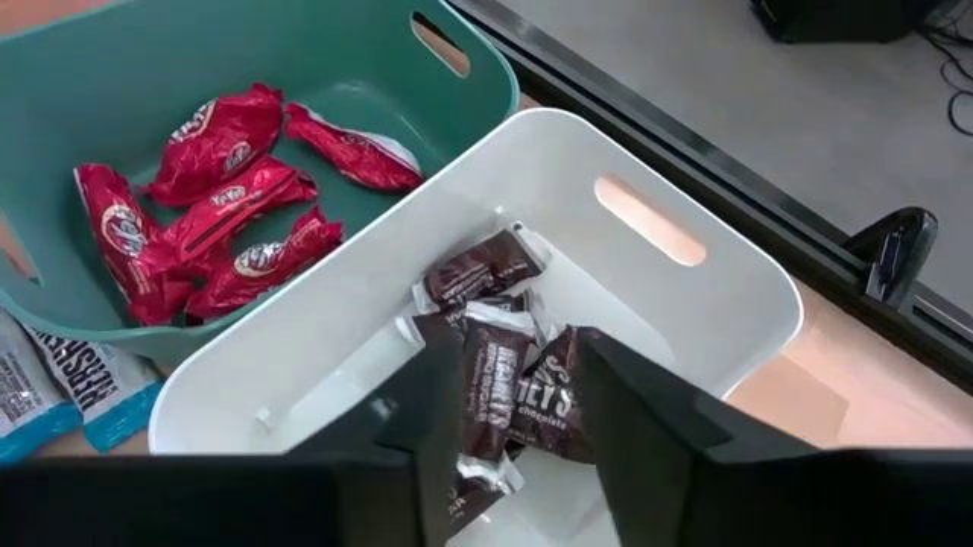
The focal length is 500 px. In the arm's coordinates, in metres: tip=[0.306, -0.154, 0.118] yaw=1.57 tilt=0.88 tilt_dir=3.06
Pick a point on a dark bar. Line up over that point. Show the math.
Dark bar: at (490, 380)
Spot straight below the gripper: (489, 439)
Error right in the picture ~ 0.000 m
Error up in the picture ~ 0.024 m
Picture right, in the arm's axes = (cos(yaw), sin(yaw)) = (cos(1.57), sin(1.57)) = (0.001, 1.000)
Picture up, in the arm's axes = (-sin(yaw), cos(yaw)) = (-1.000, 0.001)
Move = error right * picture right + error up * picture up = 0.000 * (0.001, 1.000) + 0.024 * (-1.000, 0.001) = (-0.024, 0.000) m
Goal = tip + move = (0.306, -0.154) + (-0.024, 0.000) = (0.282, -0.154) m
Distance to move = sqrt((-0.024)**2 + 0.000**2) = 0.024 m
Lined up already (within 0.02 m)? 0.024 >= 0.02, so no
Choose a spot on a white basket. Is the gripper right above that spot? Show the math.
White basket: at (684, 228)
Spot straight below the gripper: (489, 439)
Error right in the picture ~ 0.080 m
Error up in the picture ~ 0.082 m
Picture right, in the arm's axes = (cos(yaw), sin(yaw)) = (cos(1.57), sin(1.57)) = (0.001, 1.000)
Picture up, in the arm's axes = (-sin(yaw), cos(yaw)) = (-1.000, 0.001)
Move = error right * picture right + error up * picture up = 0.080 * (0.001, 1.000) + 0.082 * (-1.000, 0.001) = (-0.082, 0.080) m
Goal = tip + move = (0.306, -0.154) + (-0.082, 0.080) = (0.224, -0.074) m
Distance to move = sqrt((-0.082)**2 + 0.080**2) = 0.115 m
Lined up (within 0.02 m)? 0.115 >= 0.02, so no
